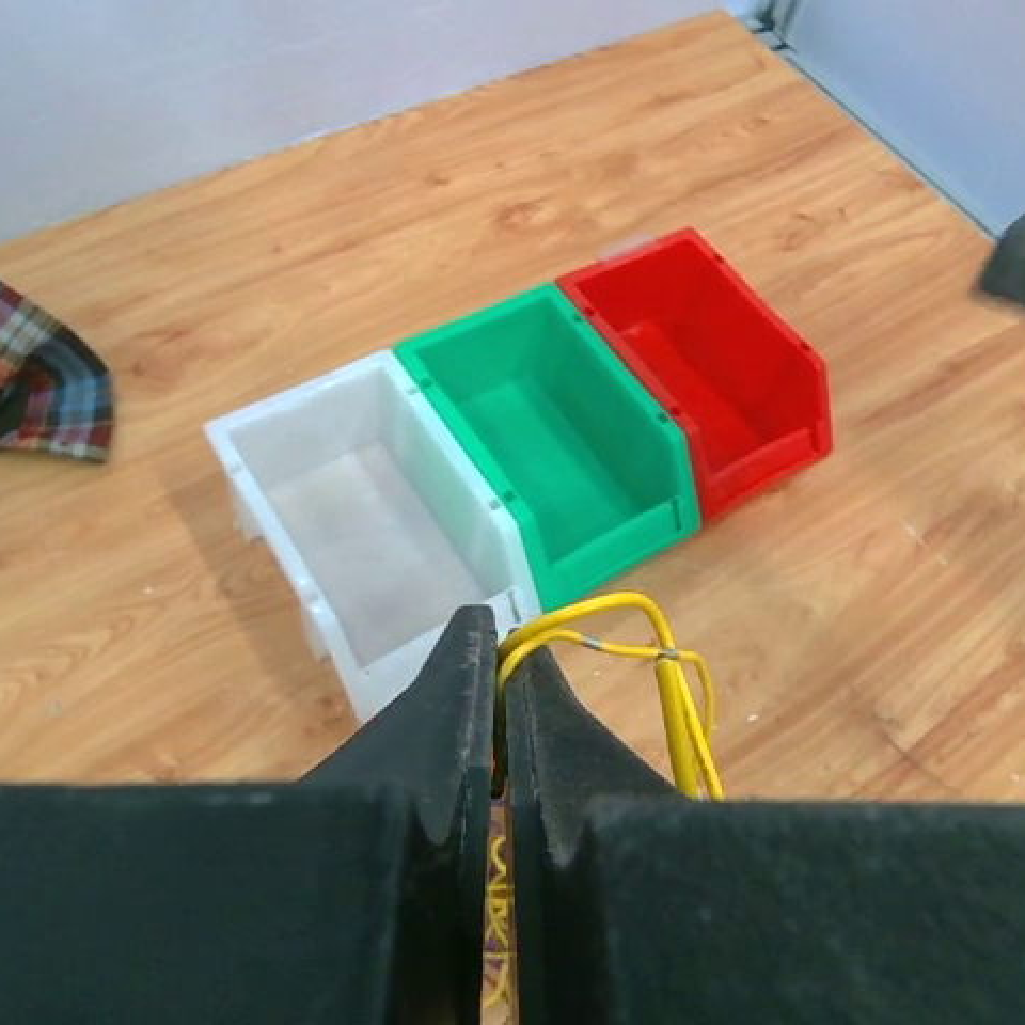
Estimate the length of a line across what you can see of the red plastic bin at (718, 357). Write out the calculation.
Physical size: about 18.5 cm
Edge pixels: (644, 246), (785, 477)
Size in the image = sqrt((785 - 644)^2 + (477 - 246)^2) = 271 px
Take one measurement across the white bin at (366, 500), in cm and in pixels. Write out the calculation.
Physical size: about 12.2 cm
Edge pixels: (285, 572), (469, 459)
Size in the image = sqrt((469 - 285)^2 + (572 - 459)^2) = 216 px
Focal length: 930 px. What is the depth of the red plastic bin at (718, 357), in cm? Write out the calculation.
Distance = focal length * physical size / size in the image = 930 * 18.5 / 271 = 63.5 cm
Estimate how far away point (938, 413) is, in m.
0.691
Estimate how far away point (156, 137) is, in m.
0.669
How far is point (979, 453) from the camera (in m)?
0.676
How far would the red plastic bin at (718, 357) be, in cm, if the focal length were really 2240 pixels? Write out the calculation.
Distance = focal length * physical size / size in the image = 2240 * 18.5 / 271 = 152.9 cm
